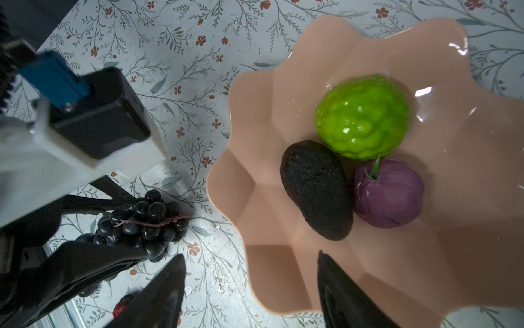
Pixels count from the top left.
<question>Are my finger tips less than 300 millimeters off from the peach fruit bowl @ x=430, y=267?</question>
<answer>Yes.</answer>
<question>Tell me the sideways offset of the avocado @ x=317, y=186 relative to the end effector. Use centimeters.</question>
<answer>Right: 5.7 centimeters.</answer>
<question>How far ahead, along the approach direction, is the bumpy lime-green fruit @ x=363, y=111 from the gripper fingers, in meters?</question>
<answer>About 0.077 meters.</answer>
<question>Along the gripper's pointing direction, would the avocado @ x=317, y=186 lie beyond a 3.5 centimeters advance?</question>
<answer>Yes.</answer>
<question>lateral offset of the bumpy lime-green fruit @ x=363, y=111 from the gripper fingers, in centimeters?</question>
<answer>Right: 8.5 centimeters.</answer>
